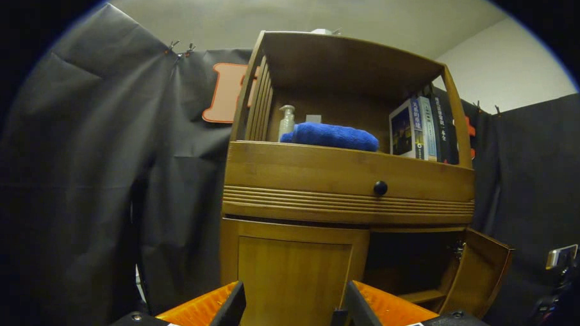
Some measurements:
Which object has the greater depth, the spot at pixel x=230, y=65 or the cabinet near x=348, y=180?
The spot at pixel x=230, y=65 is deeper.
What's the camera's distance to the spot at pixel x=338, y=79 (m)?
0.681 m.
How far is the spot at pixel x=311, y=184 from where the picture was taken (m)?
I'd estimate 0.343 m.
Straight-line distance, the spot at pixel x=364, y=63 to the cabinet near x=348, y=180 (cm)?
approx 48.4 cm
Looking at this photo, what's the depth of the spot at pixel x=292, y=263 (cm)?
Somewhere near 32.8 cm.
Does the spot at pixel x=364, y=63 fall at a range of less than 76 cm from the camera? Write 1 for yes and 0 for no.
1
